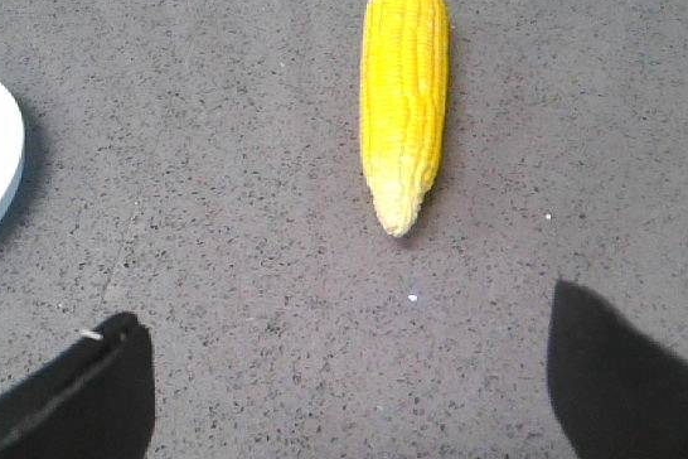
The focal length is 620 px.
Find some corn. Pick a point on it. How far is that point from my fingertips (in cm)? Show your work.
Where the fingertips would meet: pixel (358, 352), depth ≈ 11.7 cm
Corn: pixel (406, 27), depth ≈ 35.3 cm
Forward = object depth - fingertip depth = 35.3 - 11.7 = 23.6 cm
Right of the fingertips ≈ 3.3 cm
Down from the fingertips ≈ -12.0 cm
Distance = √(forward² + right² + down²) = √(23.6² + 3.3² + (-12.0)²) = 26.7 cm
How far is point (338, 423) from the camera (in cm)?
26.2
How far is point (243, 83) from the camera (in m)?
0.393
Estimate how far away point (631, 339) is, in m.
0.095
